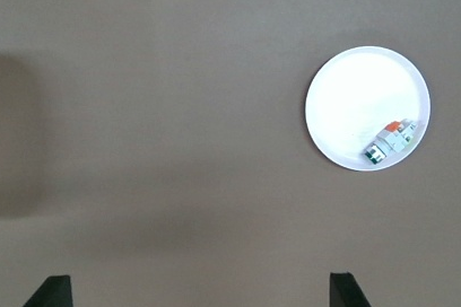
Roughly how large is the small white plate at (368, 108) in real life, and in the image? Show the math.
Physical size ≈ 18.4 cm
Opposite edges: (367, 46), (367, 170)
Size in the image = 170 - 46 = 124 px
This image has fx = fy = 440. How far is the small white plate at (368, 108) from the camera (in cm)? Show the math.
Depth = focal length · physical size / size in the image = 440 · 18.4 / 124 = 65.3 cm
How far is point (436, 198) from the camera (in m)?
0.671
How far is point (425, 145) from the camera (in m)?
0.663
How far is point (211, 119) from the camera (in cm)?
66.4
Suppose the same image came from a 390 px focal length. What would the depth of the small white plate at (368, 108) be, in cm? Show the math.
Depth = focal length · physical size / size in the image = 390 · 18.4 / 124 = 57.9 cm
